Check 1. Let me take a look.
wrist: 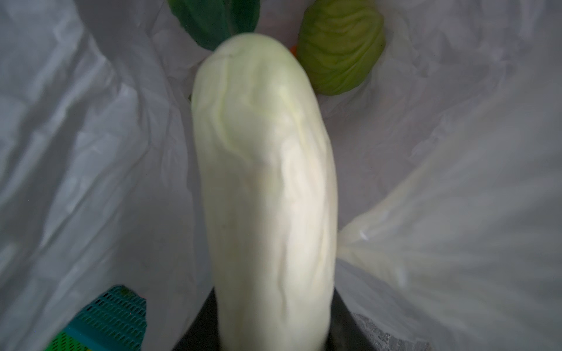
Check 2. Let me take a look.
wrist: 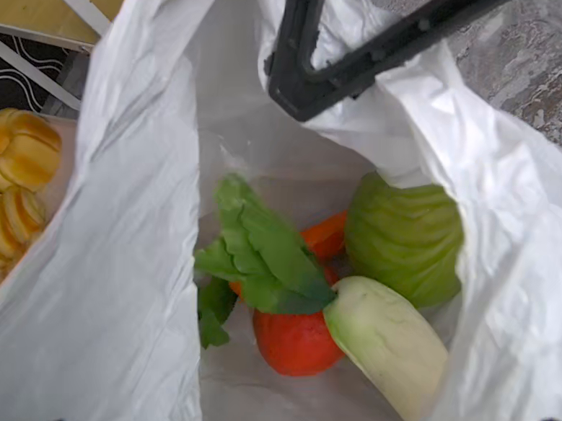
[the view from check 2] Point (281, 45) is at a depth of 13.8 cm.
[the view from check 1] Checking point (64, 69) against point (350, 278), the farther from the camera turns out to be point (350, 278).
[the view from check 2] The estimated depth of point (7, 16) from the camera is 37.8 cm.
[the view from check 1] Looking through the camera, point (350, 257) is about 13.7 cm away.
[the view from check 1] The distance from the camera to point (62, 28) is 6.3 cm.
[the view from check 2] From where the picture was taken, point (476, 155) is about 12.9 cm away.
